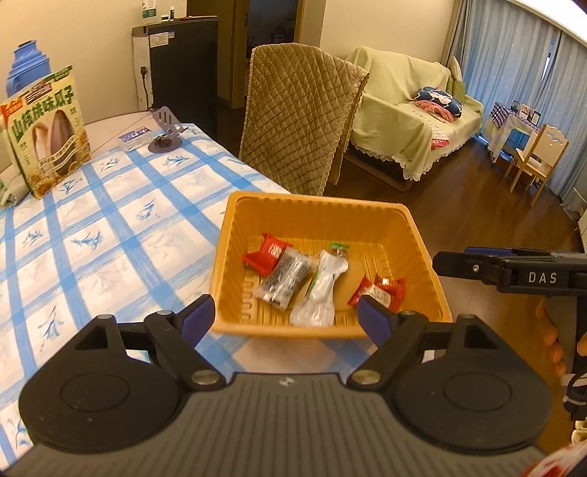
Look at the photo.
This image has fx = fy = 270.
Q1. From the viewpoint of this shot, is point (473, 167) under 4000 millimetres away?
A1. Yes

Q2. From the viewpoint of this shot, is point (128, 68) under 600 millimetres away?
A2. No

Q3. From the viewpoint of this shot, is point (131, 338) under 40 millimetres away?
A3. No

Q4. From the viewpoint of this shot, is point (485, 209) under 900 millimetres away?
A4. No

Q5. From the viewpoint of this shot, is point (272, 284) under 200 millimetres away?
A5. No

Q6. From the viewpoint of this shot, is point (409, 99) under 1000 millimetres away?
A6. No

